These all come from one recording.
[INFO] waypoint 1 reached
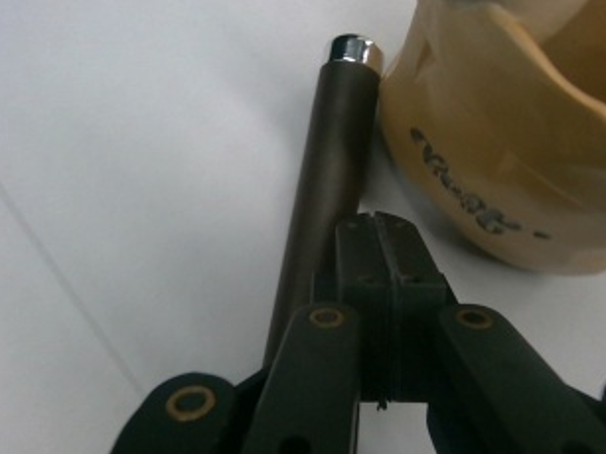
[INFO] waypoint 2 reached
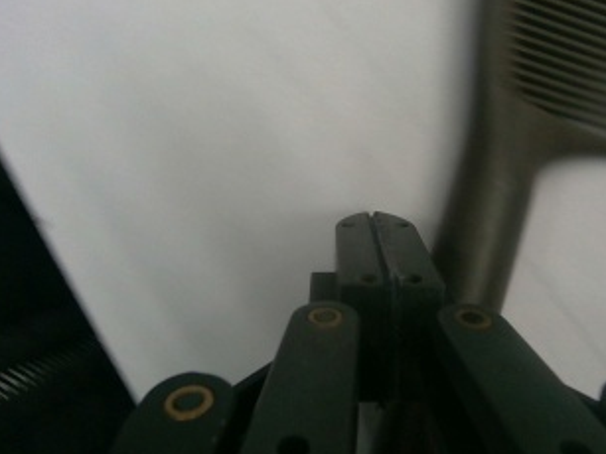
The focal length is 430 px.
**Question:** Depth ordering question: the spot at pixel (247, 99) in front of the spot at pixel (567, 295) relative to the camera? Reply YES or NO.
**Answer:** NO

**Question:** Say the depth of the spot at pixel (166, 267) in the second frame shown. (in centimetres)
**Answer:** 12.7

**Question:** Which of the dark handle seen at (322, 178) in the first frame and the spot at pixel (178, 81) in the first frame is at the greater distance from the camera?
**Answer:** spot at pixel (178, 81) in the first frame

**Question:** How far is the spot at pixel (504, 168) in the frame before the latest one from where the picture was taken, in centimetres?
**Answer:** 7.7

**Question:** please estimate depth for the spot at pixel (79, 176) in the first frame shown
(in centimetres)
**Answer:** 15.0

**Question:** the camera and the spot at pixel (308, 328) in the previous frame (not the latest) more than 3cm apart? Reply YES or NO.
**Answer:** YES

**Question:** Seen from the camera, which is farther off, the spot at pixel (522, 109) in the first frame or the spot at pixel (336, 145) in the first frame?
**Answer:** spot at pixel (336, 145) in the first frame

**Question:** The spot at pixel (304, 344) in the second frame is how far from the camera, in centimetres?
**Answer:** 6.4

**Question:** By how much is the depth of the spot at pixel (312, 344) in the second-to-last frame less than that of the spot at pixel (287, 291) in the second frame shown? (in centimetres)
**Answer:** 5.3

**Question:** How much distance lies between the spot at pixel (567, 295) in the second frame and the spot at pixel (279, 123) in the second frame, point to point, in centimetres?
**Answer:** 8.7

